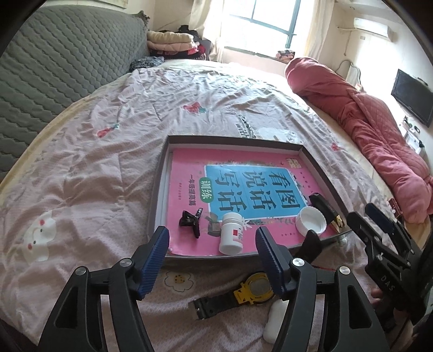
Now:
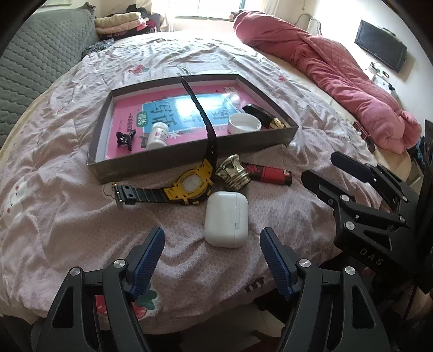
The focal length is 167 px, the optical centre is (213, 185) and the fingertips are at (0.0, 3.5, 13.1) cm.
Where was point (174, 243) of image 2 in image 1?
[235, 339]
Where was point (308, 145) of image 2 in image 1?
[356, 241]
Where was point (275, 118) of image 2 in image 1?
[338, 215]
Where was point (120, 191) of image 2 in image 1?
[200, 306]
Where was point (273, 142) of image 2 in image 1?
[331, 241]
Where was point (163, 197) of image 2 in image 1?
[234, 302]
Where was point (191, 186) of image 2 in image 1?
[259, 291]
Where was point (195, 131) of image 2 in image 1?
[265, 223]
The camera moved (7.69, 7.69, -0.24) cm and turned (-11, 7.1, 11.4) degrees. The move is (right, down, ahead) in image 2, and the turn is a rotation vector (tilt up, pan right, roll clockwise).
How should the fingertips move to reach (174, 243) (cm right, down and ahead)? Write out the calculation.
Same point in image 1: (235, 339)
Lens distortion: too large to triangulate
Depth: about 15.7 cm
Right of the camera: about -3.9 cm
Down from the camera: about 5.8 cm
Offset = (right, down, depth) - fingertips = (-3.9, 5.8, 15.7) - (0.0, 3.5, 13.1) = (-3.9, 2.3, 2.6) cm
Is that point where the fingertips would close? no
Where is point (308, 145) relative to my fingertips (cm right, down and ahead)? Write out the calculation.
Same point in image 1: (356, 241)
Lens distortion: too large to triangulate
Depth: about 25.2 cm
Right of the camera: about 16.5 cm
Down from the camera: about -7.0 cm
Offset = (right, down, depth) - fingertips = (16.5, -7.0, 25.2) - (0.0, 3.5, 13.1) = (16.5, -10.5, 12.1) cm
Is that point where the fingertips would close? no
